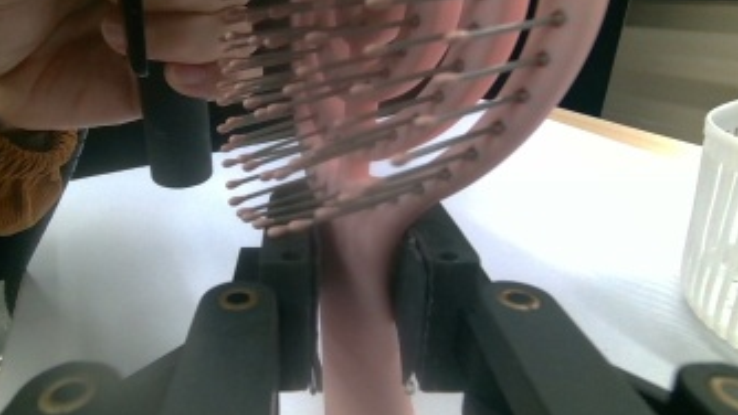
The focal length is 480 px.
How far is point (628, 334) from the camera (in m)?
0.23
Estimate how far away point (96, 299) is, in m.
0.30
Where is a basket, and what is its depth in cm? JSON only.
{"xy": [728, 263], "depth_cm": 20.5}
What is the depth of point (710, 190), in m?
0.21
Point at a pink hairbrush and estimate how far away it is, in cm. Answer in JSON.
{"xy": [429, 34], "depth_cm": 6.9}
